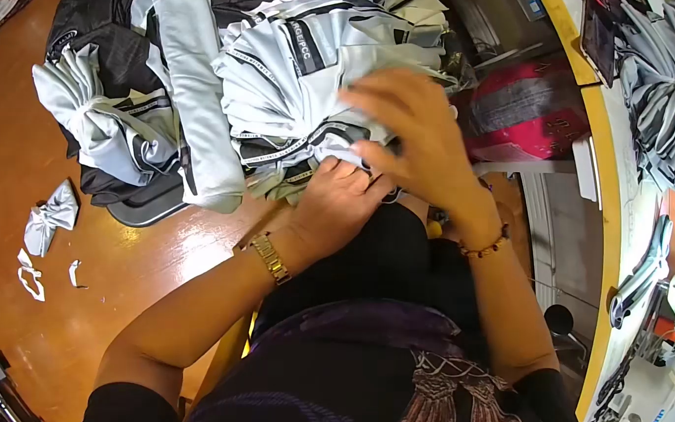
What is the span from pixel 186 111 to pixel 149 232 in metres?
0.611

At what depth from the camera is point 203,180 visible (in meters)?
0.357

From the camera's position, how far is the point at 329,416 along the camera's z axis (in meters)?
0.166

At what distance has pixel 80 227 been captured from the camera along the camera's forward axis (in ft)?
2.344

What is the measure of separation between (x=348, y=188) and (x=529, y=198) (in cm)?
91.7

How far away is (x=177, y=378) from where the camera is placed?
230mm

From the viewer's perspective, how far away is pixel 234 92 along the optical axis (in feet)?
1.092

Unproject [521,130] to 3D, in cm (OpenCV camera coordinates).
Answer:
(43.3, -19.0, 59.1)

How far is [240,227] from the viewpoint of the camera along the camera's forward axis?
868 mm

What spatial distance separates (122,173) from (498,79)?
0.784m

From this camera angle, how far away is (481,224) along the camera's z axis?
25.0 centimetres

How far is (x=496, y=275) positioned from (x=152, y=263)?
91.7cm

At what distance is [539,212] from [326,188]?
3.047 feet

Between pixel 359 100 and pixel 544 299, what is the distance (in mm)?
1171

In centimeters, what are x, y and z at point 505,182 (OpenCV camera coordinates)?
(67.7, -12.1, 106.8)

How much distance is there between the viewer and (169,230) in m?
0.809

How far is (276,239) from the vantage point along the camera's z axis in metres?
0.306

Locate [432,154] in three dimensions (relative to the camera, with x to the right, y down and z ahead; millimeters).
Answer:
(79, -47, 239)
